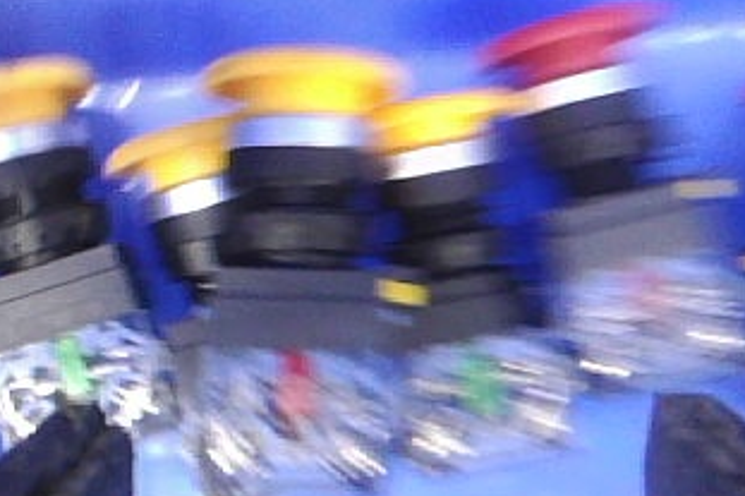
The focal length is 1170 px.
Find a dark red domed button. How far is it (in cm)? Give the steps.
Position in the image: (573, 44)
Edge pixels: (567, 15), (583, 70)
Apparent size = √((583 − 567)² + (70 − 15)²) = 57 px
True size ≈ 1.2 cm
Depth = focal length × true size ÷ apparent size = 1170 × 1.2 ÷ 57 = 24.6 cm
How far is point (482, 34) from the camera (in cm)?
26.5
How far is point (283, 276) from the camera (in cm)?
20.4
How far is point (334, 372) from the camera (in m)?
0.201
